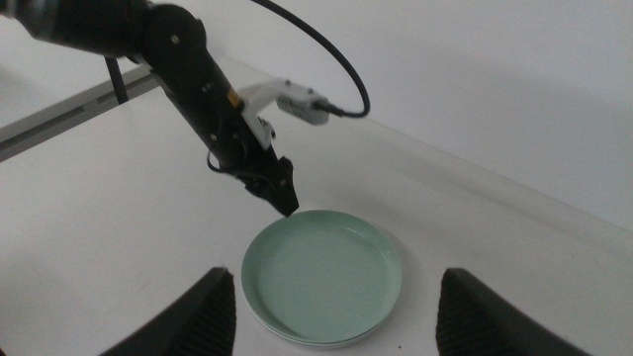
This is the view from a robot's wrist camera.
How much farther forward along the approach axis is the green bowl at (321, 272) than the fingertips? 371mm more.
